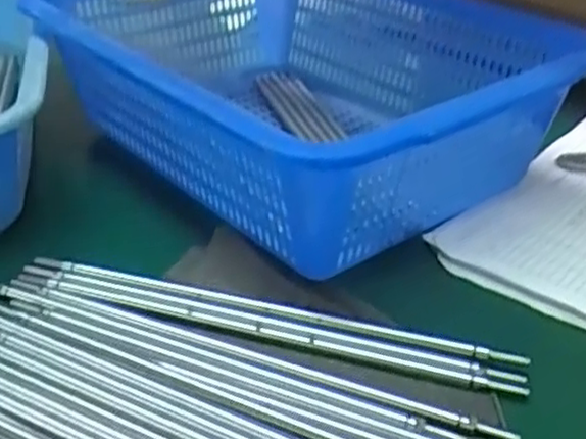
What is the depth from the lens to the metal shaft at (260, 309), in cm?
42.3
